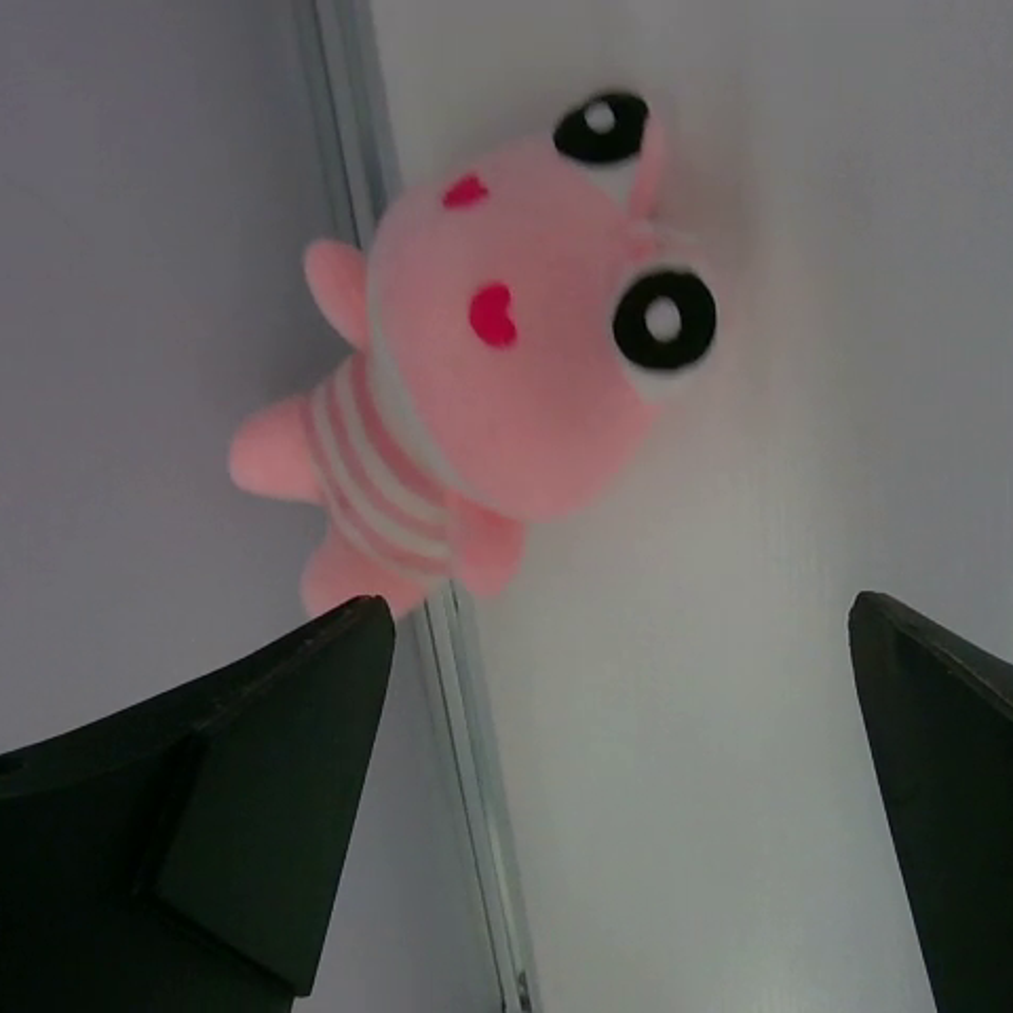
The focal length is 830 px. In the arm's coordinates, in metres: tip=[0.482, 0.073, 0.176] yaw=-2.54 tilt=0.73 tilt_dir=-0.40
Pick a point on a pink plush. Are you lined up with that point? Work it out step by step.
Pink plush: at (524, 317)
Where the gripper would land if lowered vertically: (813, 454)
Offset right in the image ≈ -0.072 m
Offset up in the image ≈ 0.047 m
Image right, in the arm's axes = (cos(yaw), sin(yaw)) = (cos(-2.54), sin(-2.54)) = (-0.824, -0.566)
Image up, in the arm's axes = (-sin(yaw), cos(yaw)) = (0.566, -0.824)
Move = offset right * image right + offset up * image up = -0.072 * (-0.824, -0.566) + 0.047 * (0.566, -0.824) = (0.086, 0.002) m
Goal = tip + move = (0.482, 0.073) + (0.086, 0.002) = (0.568, 0.075) m
Distance to move = sqrt(0.086^2 + 0.002^2) = 0.086 m
Lined up (within 0.02 m)? 0.086 >= 0.02, so no
